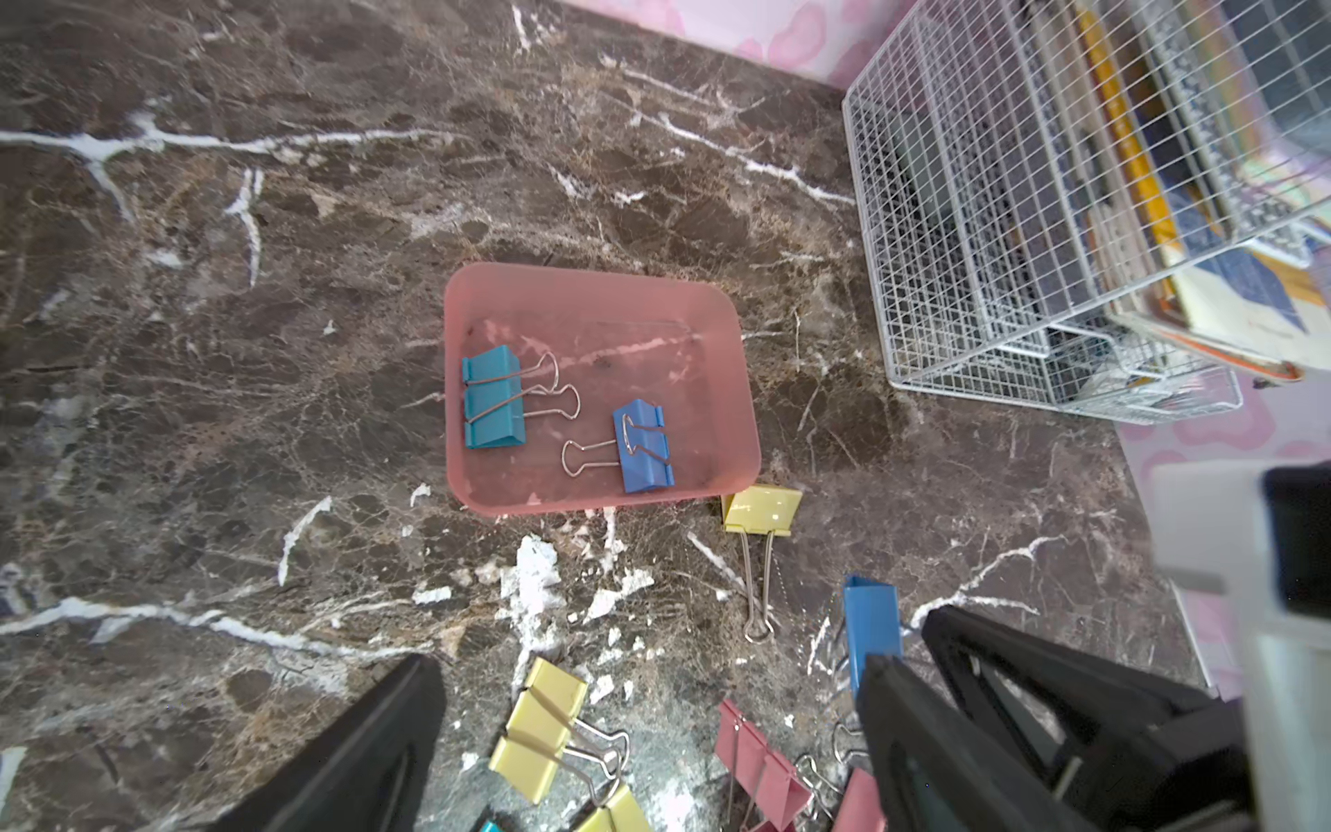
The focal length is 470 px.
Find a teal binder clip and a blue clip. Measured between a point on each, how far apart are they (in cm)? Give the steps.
Teal binder clip: at (492, 374), depth ≈ 26.9 cm
Blue clip: at (866, 596), depth ≈ 23.1 cm
Gap in the image plane ≈ 22.5 cm
Depth gap = 26.9 − 23.1 = 3.8 cm
Distance = √(gap in the image plane² + depth gap²) = √(22.5² + 3.8²) = 22.8 cm
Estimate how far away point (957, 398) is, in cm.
43.3
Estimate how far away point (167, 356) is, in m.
0.233
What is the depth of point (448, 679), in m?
0.239
